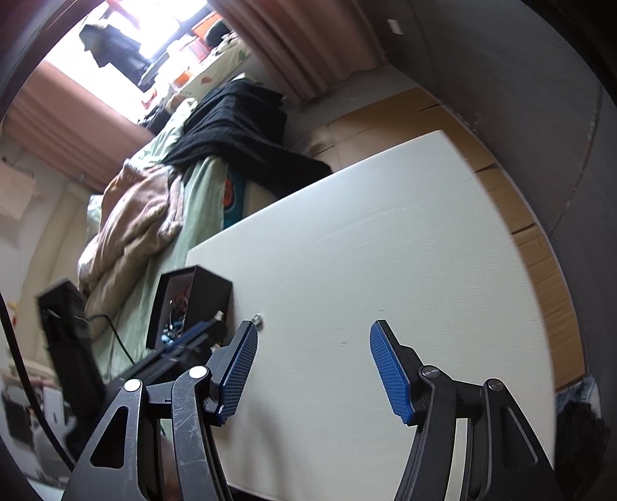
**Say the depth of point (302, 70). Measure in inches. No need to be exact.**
That's 40 in.

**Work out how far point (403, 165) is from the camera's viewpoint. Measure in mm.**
Approximately 215 mm.

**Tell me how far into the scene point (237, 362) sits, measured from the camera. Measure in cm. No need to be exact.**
I'd estimate 9 cm.

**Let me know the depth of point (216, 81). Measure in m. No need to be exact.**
It's 1.07 m away.

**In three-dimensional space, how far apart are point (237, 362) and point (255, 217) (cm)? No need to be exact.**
Roughly 25 cm in a straight line.

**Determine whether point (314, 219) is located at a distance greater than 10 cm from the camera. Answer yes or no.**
Yes

